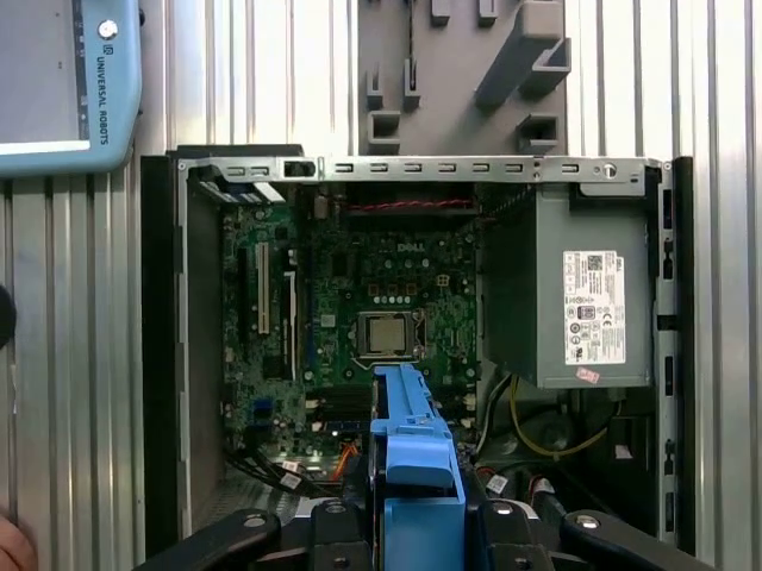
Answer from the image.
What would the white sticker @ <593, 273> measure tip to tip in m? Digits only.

0.076

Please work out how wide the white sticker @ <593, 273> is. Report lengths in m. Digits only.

0.041

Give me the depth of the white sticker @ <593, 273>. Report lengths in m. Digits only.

0.320

